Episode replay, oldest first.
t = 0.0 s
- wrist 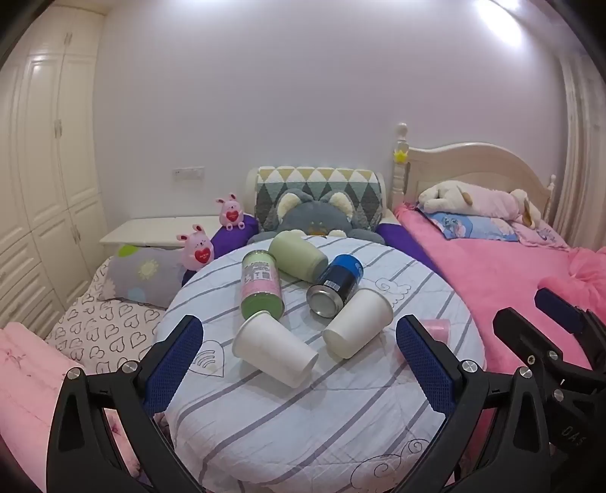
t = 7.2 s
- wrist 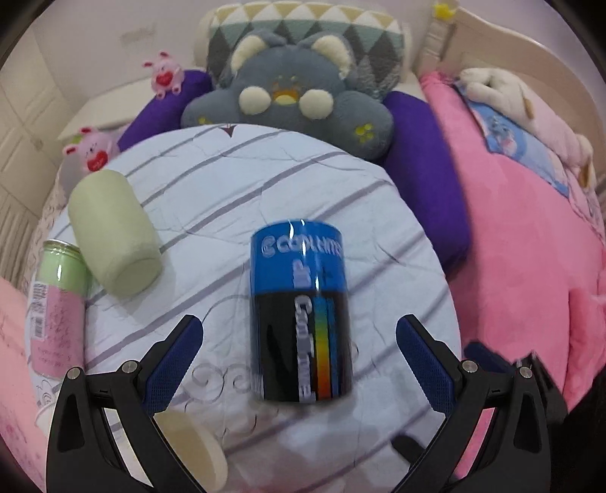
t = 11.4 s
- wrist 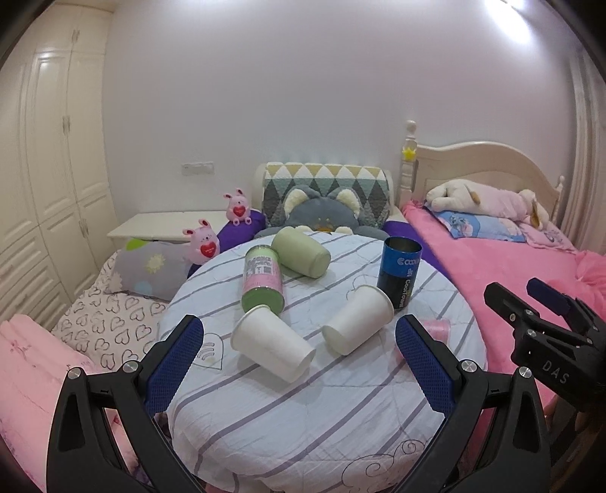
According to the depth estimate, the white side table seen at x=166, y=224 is 1373mm from the camera.
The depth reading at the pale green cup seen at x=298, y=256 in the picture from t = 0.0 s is 439mm.
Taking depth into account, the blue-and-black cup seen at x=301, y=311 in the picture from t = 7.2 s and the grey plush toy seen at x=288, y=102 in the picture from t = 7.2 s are 640mm apart.
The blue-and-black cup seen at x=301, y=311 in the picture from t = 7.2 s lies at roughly 121mm from the camera.
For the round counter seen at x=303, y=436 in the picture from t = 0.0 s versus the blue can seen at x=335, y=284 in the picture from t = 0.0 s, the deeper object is the blue can.
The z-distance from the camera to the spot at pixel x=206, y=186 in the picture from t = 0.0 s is 1402mm.
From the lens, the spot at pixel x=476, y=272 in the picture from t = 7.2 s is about 379mm away.
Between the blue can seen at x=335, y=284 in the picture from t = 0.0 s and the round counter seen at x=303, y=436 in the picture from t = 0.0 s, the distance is 223mm.
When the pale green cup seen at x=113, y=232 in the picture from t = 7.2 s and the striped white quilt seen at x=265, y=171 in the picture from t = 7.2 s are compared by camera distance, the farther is the striped white quilt.
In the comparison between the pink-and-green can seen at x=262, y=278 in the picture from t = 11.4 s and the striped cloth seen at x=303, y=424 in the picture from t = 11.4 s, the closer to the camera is the striped cloth.
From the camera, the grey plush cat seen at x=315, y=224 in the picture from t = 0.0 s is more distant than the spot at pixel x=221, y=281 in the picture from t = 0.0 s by 618mm.
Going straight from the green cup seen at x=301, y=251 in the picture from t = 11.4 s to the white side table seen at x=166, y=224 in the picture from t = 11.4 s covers 1291mm.
